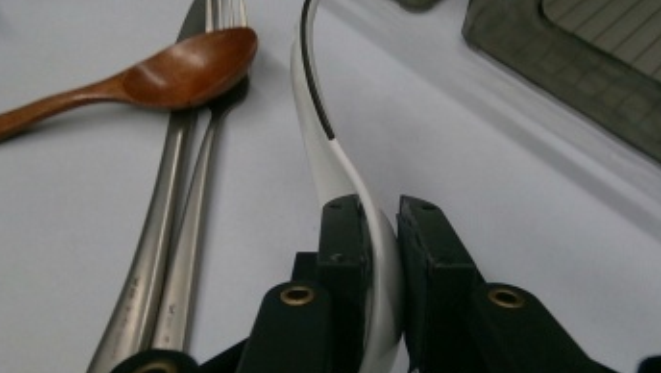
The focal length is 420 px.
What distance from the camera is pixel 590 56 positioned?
16.1 centimetres

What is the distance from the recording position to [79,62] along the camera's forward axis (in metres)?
0.226

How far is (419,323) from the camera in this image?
2.95 inches

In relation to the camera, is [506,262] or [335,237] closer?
[335,237]

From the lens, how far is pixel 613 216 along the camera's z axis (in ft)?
0.508

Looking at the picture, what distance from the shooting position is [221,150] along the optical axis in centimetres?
18.7

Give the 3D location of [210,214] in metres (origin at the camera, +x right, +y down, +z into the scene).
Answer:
(-0.049, 0.011, 0.170)

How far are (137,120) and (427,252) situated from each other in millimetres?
172

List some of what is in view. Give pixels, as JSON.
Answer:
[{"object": "white spoon", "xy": [318, 120]}]

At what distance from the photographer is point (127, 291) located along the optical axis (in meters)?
0.153

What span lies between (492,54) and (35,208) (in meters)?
0.217

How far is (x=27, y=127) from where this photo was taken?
204 mm

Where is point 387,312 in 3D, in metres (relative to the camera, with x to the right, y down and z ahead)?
(0.011, 0.025, 0.083)

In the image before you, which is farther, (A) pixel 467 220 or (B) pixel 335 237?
(A) pixel 467 220

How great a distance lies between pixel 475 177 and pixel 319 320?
0.125 meters

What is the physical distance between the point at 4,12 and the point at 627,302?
350 millimetres

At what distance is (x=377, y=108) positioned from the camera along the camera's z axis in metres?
0.193

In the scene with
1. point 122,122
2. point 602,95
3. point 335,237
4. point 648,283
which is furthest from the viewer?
point 122,122
